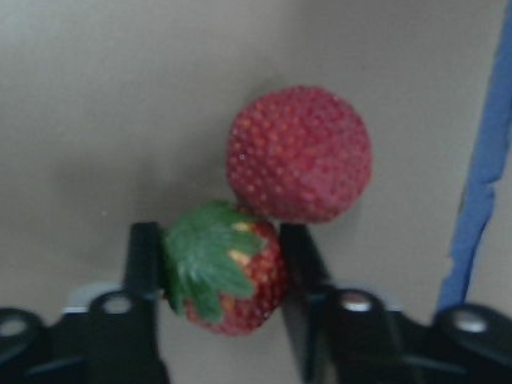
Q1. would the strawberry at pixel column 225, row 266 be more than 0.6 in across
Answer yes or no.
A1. Yes

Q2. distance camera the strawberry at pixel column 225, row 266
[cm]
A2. 13.0 cm

